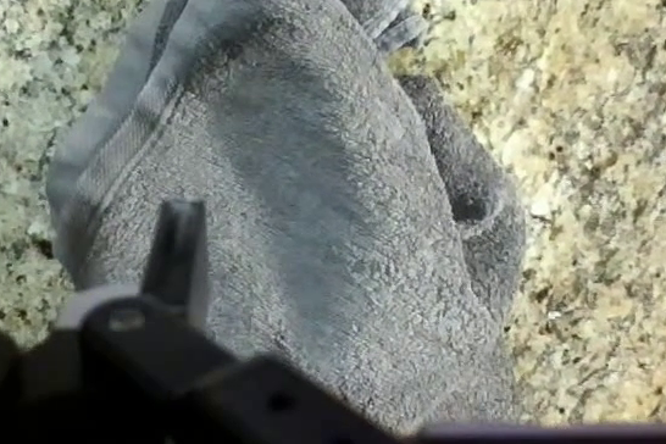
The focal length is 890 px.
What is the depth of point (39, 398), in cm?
11.0
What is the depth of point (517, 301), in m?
0.511
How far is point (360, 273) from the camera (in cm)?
38.5
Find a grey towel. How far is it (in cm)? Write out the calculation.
Position in the image: (251, 117)
Endpoints: (119, 57), (523, 240)
Span in pixels = √((523 - 119)² + (240 - 57)²) = 444 px
Real span ≈ 22.2 cm
Distance = focal length × real span / span in pixels = 890 × 22.2 / 444 = 44.5 cm
